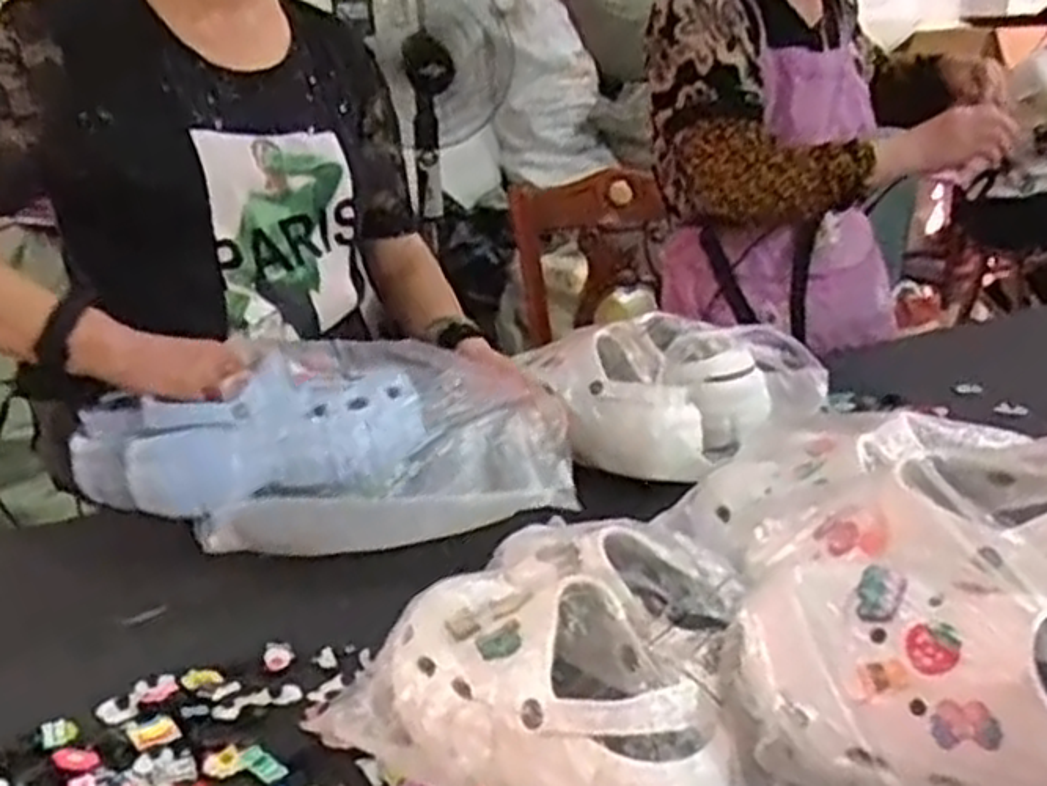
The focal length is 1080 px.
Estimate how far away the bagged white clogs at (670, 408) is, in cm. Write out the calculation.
Edge pixels: (519, 365), (823, 367)
True size: about 31.8 cm
Size in the image = sqrt((823 - 519)^2 + (367 - 365)^2) = 304 px
Depth = focal length * true size / size in the image = 1080 * 31.8 / 304 = 113.0 cm
